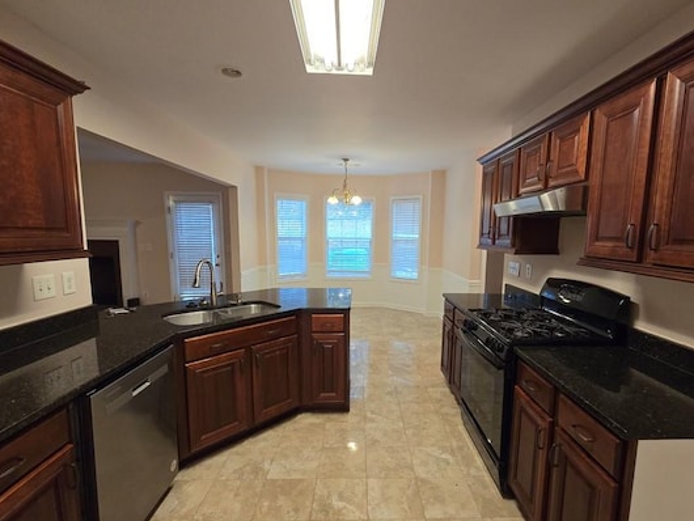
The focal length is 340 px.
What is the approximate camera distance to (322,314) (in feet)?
8.82

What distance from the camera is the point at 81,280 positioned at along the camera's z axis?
2.14 metres

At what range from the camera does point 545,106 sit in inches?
100

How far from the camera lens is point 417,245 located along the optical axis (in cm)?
599

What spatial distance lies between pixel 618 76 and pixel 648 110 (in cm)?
25

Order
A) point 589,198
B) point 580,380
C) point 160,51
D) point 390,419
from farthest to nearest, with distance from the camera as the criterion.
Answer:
point 390,419
point 160,51
point 589,198
point 580,380

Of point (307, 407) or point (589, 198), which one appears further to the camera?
point (307, 407)

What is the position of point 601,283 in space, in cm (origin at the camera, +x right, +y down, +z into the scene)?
(158, 14, 198)

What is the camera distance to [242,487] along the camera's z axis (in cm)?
200

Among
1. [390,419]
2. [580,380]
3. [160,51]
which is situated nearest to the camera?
[580,380]

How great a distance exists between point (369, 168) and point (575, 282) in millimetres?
3939

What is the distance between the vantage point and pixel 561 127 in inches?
77.5

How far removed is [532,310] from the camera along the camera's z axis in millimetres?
2488

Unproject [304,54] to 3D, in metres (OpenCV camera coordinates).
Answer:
(-0.24, -1.19, 2.02)

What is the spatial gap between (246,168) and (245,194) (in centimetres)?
41

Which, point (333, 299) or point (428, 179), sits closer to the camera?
point (333, 299)

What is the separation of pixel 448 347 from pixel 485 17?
248 centimetres

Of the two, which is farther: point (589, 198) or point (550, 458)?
point (589, 198)

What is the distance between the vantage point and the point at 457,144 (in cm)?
391

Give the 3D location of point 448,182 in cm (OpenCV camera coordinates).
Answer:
(167, -125, 540)

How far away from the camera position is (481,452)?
216 cm

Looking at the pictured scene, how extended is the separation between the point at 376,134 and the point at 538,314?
2379mm

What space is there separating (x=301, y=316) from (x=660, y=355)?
220cm
